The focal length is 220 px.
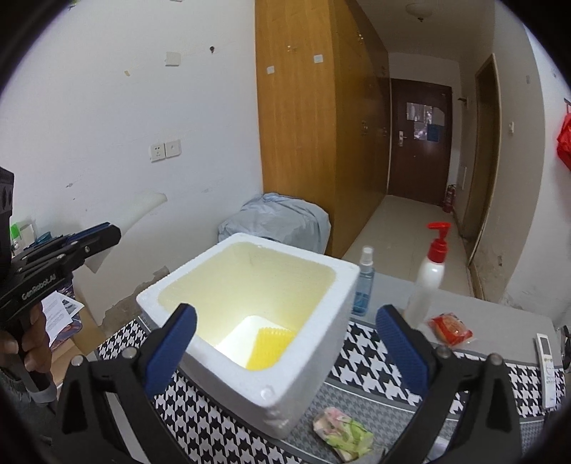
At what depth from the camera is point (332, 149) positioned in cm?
123.4

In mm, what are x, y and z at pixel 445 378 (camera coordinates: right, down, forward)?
(54, 45, 48)

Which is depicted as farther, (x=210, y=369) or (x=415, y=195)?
(x=415, y=195)

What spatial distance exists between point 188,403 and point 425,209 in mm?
3553

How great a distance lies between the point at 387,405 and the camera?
208mm

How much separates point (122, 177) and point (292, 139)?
1056 mm

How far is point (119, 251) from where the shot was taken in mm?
844

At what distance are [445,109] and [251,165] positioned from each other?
10.470ft

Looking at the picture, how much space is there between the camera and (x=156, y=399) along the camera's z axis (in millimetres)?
215

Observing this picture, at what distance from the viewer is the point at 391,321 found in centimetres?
8.8

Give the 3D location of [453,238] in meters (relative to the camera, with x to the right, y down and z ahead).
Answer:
(1.989, -0.047, 2.038)

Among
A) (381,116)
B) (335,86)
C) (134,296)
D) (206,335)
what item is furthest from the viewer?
(381,116)

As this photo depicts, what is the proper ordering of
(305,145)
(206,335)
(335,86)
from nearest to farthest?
(206,335) < (335,86) < (305,145)

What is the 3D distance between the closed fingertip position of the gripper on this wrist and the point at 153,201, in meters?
0.149

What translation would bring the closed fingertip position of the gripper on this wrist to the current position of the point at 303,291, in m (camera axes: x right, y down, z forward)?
(0.020, 0.023, 0.137)

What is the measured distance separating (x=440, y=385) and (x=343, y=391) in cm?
25.1

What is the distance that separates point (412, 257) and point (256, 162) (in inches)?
62.93

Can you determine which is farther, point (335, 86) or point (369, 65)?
point (369, 65)

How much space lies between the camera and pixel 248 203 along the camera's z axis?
1557 mm

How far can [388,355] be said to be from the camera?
0.919 feet

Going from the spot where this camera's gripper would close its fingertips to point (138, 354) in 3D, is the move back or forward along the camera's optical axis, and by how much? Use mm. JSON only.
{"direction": "back", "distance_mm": 68}

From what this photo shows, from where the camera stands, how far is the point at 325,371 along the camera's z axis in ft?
0.728

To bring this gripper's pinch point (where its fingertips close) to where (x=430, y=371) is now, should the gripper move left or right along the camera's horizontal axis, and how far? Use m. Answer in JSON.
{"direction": "right", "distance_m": 0.050}

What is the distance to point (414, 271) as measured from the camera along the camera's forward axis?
162.5cm

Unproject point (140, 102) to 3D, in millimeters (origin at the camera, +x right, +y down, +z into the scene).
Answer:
(-692, -667, 705)

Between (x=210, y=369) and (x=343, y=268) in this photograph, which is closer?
(x=210, y=369)

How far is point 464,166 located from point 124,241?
367.0cm
